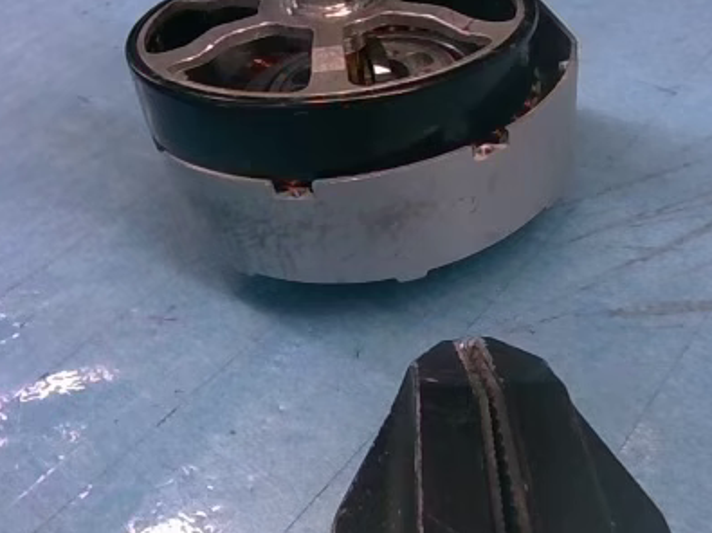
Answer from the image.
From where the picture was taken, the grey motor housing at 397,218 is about thirteen centimetres away.
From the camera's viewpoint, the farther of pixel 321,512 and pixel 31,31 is pixel 31,31.
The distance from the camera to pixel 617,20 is twenty-two centimetres.
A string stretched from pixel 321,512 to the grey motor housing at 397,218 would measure five centimetres.
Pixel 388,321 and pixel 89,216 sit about nine centimetres from each other.
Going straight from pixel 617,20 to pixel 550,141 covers eleven centimetres.
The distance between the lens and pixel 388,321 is fifteen centimetres.
